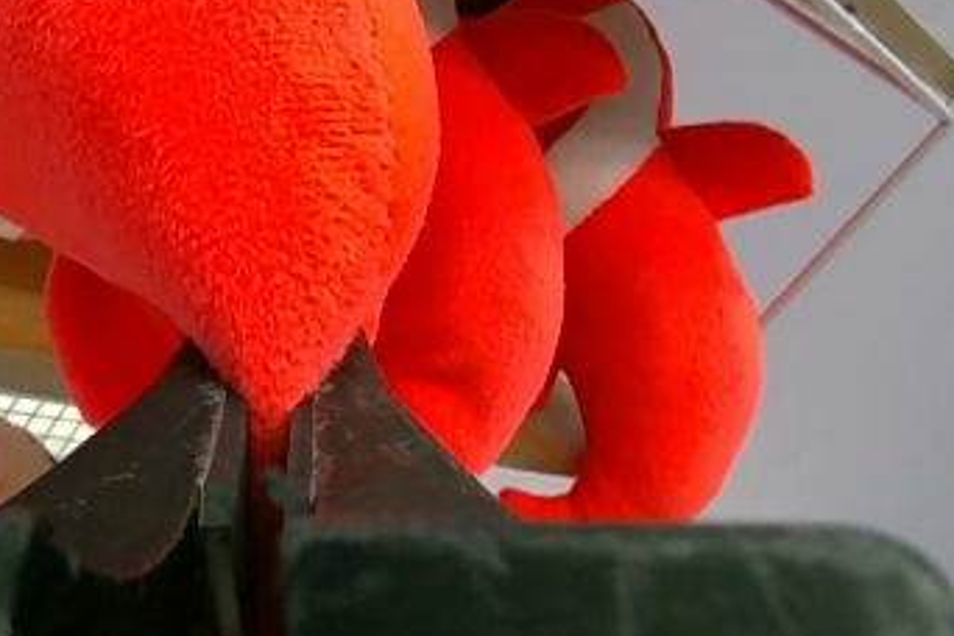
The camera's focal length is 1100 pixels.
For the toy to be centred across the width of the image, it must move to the left.
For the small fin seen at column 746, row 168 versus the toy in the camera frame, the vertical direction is up.
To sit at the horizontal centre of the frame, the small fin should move left.
